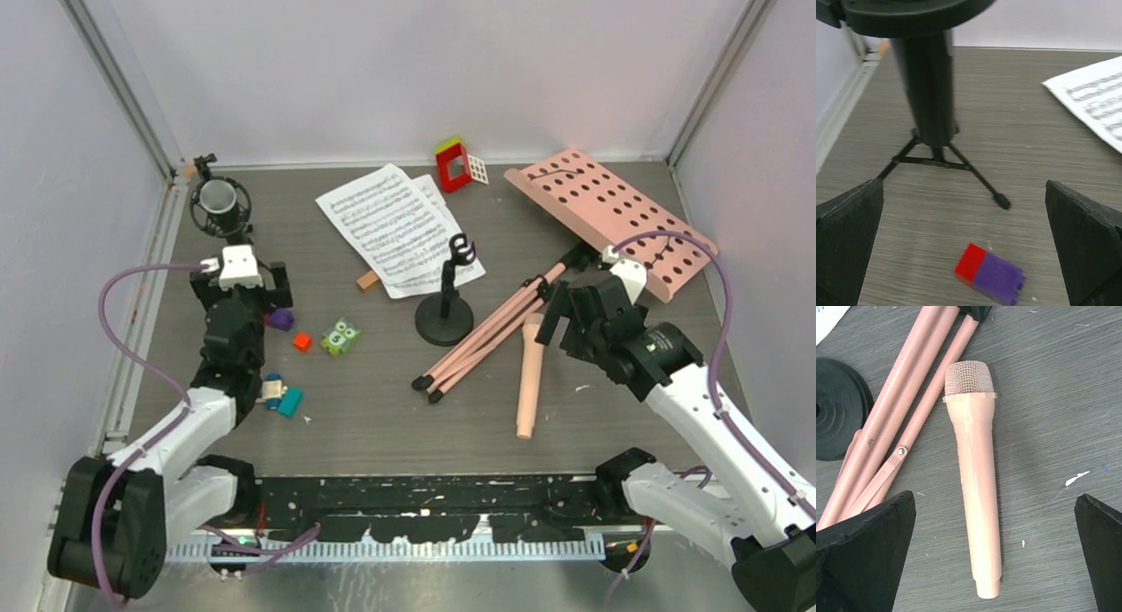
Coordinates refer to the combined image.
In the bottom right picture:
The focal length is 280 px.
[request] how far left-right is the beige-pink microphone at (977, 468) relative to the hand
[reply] 1.7 cm left.
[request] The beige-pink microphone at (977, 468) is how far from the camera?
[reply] About 26.0 cm.
